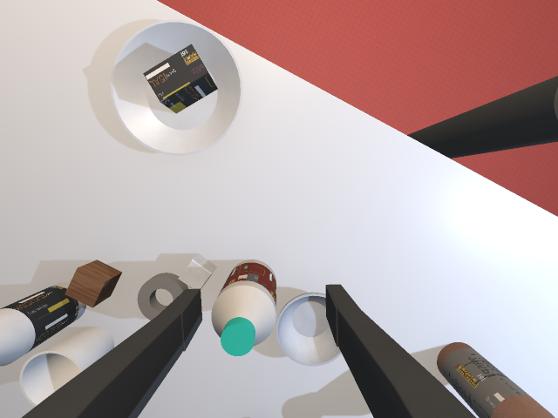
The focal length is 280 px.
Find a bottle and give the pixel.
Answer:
(246,307)

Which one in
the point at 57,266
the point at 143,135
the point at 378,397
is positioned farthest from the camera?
the point at 57,266

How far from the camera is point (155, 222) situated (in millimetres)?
384

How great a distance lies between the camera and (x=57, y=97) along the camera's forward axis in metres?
0.370

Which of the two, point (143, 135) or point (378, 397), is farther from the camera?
point (143, 135)

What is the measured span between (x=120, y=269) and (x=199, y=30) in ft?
1.089

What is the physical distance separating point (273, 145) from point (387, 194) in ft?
0.558

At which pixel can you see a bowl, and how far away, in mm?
(306, 331), 394 mm

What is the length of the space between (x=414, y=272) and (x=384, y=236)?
0.067 metres

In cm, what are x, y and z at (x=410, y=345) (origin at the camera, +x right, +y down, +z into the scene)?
(18.9, 19.6, 40.1)

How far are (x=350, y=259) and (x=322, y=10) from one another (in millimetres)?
1215

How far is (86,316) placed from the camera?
39.5 centimetres

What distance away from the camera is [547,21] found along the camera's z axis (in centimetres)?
119.2

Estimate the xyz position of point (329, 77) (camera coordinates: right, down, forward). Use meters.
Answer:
(0.217, -0.573, 1.207)

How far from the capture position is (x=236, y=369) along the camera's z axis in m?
0.403

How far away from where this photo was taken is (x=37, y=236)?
1.264 feet

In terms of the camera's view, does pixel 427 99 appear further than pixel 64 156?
Yes

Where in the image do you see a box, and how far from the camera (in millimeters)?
[180,80], 314 millimeters

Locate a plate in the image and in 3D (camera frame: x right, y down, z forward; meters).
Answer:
[156,117], at (-0.162, -0.121, 0.369)

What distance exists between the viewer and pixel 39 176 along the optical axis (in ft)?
1.241

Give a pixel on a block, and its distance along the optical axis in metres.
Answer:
(93, 283), 0.351 metres

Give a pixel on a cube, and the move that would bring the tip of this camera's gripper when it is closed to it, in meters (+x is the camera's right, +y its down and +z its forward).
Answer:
(197,273), offset (-0.097, 0.036, 0.220)

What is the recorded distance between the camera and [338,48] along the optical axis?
3.927ft
